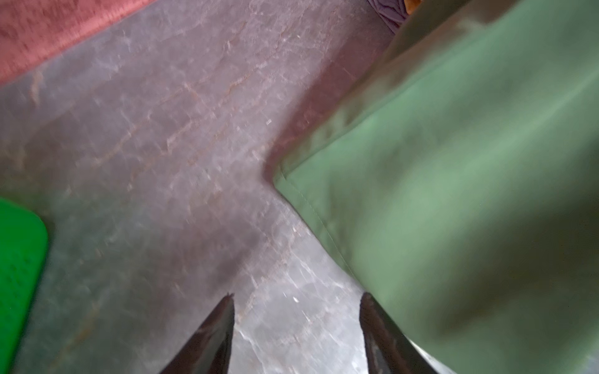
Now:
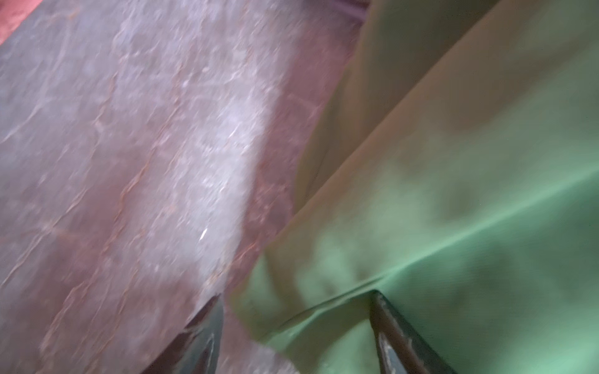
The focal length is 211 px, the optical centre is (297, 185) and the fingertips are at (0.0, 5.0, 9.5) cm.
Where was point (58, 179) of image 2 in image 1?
[199, 64]
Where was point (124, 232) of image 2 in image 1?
[226, 104]
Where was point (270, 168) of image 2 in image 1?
[318, 103]
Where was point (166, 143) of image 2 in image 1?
[264, 68]
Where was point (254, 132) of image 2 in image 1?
[315, 81]
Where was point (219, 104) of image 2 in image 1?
[300, 58]
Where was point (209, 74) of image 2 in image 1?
[300, 40]
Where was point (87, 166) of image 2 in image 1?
[216, 63]
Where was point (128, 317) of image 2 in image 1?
[216, 146]
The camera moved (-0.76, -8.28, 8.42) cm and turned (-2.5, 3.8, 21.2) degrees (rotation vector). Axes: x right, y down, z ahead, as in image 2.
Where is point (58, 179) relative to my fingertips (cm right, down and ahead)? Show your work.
Same point in image 1: (199, 64)
Lens distortion: small, but non-square pixels can throw off triangulation
Estimated depth ≈ 13.9 cm
Right of the camera = (x - centre x) * depth / focal length = (58 - 297) * 13.9 / 211 = -15.7 cm
Down from the camera = (y - centre y) * depth / focal length = (179 - 185) * 13.9 / 211 = -0.4 cm
From the fingertips = (right, down, depth) - fingertips = (-15.7, -0.4, 13.9) - (0.0, 5.0, 9.5) = (-15.7, -5.4, 4.4) cm
Between the fingers? no
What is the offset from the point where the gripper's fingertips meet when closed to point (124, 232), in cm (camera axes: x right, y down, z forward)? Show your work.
Same point in image 1: (226, 104)
Lens distortion: small, but non-square pixels can throw off triangulation
Estimated depth ≈ 13.1 cm
Right of the camera = (x - centre x) * depth / focal length = (124 - 297) * 13.1 / 211 = -10.7 cm
Down from the camera = (y - centre y) * depth / focal length = (232 - 185) * 13.1 / 211 = 2.9 cm
From the fingertips = (right, down, depth) - fingertips = (-10.7, 2.9, 13.1) - (0.0, 5.0, 9.5) = (-10.7, -2.1, 3.6) cm
Between the fingers? no
